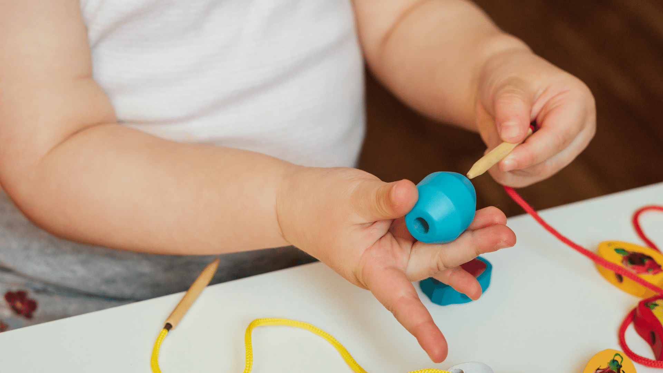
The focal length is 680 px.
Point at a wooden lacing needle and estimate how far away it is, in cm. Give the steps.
Pixel: (191, 295)
Endpoints: (165, 329), (218, 258)
Size in pixels = sqrt((218 - 165)^2 + (329 - 258)^2) = 89 px
Physical size: about 4.1 cm
Depth = focal length * physical size / size in pixels = 680 * 4.1 / 89 = 31.3 cm
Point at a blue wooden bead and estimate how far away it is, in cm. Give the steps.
Pixel: (442, 208)
Endpoints: (419, 240), (464, 176)
Size in pixels = sqrt((464 - 419)^2 + (240 - 176)^2) = 78 px
Physical size: about 3.2 cm
Depth = focal length * physical size / size in pixels = 680 * 3.2 / 78 = 27.9 cm
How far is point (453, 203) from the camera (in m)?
0.274
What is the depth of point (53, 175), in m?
0.345
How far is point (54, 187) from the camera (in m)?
0.346
